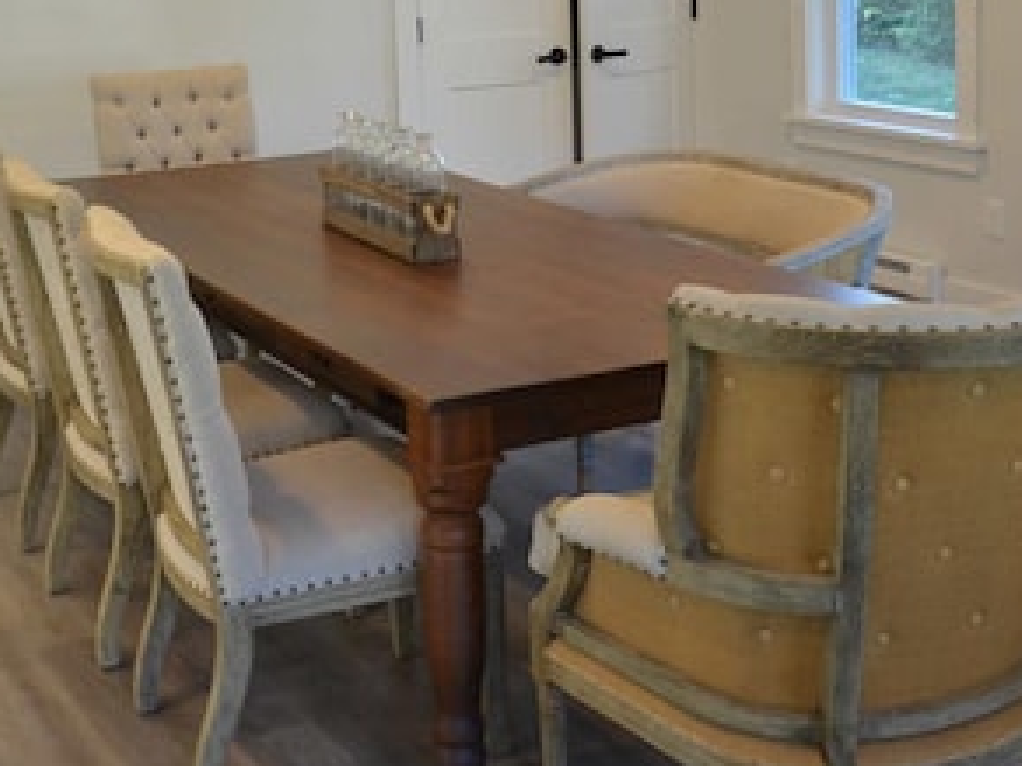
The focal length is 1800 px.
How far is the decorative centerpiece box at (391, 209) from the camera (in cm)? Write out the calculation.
Edge pixels: (322, 204), (459, 230)
Real size ≈ 30.0 cm
Size in pixels = √((459 - 322)² + (230 - 204)²) = 139 px
Depth = focal length × real size / size in pixels = 1800 × 30.0 / 139 = 388.5 cm
